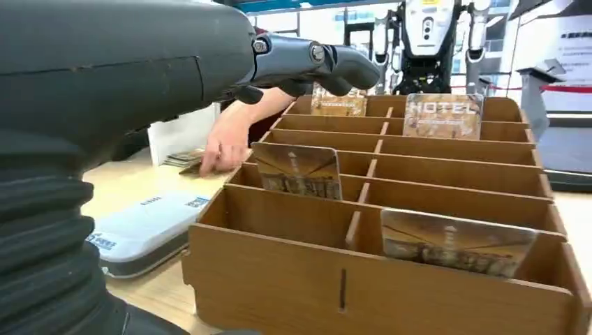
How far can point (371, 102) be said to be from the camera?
0.276m

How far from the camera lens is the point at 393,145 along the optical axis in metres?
0.225

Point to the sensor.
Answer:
(142, 231)

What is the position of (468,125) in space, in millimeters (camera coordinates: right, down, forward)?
(128, -32, 221)

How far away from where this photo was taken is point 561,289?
0.396 feet

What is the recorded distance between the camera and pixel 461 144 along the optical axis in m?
0.209

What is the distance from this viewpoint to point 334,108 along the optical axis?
0.280m

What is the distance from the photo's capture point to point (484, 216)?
17.1 centimetres

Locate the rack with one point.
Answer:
(336, 280)

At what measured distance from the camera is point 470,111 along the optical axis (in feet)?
0.728

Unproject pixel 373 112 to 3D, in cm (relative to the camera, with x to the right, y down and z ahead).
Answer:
(7.1, -5.2, 27.7)

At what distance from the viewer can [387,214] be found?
0.125 metres
